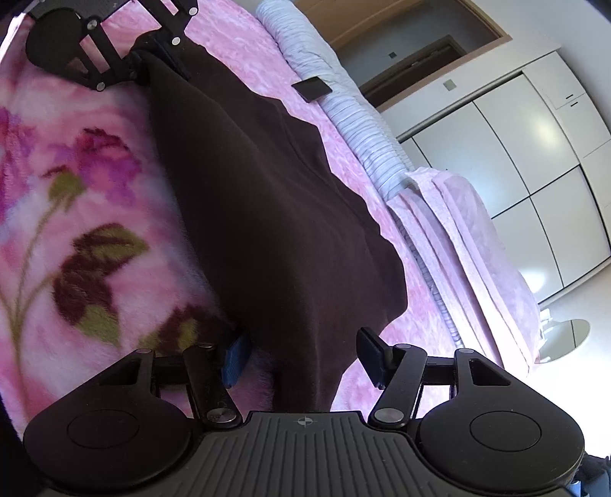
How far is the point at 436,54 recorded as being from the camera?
140.5cm

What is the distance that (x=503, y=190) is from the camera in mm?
1262

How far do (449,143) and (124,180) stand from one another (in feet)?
5.419

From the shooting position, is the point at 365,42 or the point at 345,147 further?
the point at 365,42

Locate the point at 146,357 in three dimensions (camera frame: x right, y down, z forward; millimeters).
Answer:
(-51, 31, 82)

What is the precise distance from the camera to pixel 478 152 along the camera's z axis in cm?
127.2

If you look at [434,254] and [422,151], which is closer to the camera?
[434,254]

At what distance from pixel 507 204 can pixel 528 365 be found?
3.578 feet

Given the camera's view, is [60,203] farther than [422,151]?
No

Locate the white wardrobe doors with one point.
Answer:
(535, 153)

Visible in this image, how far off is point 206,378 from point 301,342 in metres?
0.060

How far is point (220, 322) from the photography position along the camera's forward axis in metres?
0.141

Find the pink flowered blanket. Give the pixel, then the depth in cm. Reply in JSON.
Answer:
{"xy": [57, 237], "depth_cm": 9.1}

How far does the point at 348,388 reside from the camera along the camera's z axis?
0.220 meters

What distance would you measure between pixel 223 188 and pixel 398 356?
0.106 metres

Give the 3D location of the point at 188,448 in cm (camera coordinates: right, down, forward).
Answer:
(-2.2, 3.8, 4.6)

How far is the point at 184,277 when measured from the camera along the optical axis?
0.457 ft

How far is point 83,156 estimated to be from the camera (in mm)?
115

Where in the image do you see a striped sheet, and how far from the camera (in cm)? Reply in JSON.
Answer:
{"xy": [367, 145], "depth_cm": 77.4}

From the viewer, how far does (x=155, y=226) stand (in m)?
0.139
